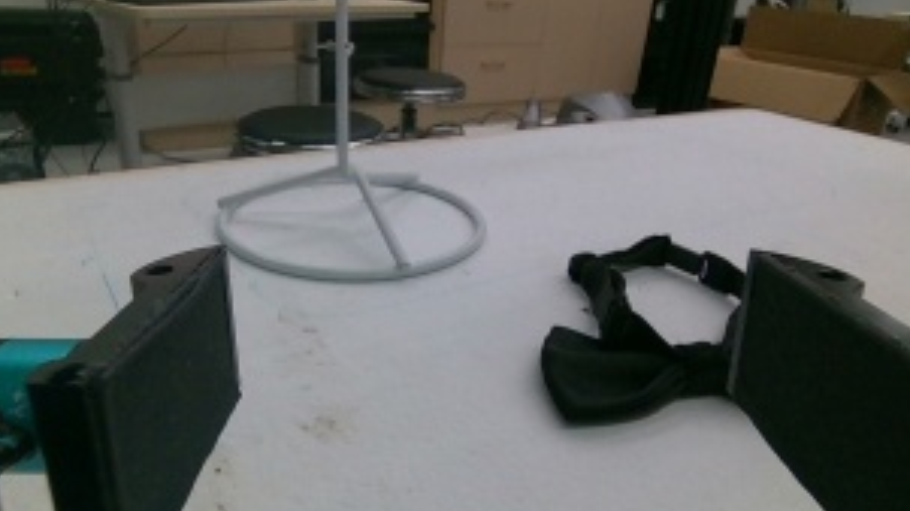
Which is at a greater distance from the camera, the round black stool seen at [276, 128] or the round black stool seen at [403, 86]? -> Depth comparison of the round black stool seen at [276, 128] and the round black stool seen at [403, 86]: the farther is the round black stool seen at [403, 86].
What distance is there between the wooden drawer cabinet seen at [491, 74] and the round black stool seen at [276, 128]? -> The real-world distance between the wooden drawer cabinet seen at [491, 74] and the round black stool seen at [276, 128] is approximately 77.9 inches.
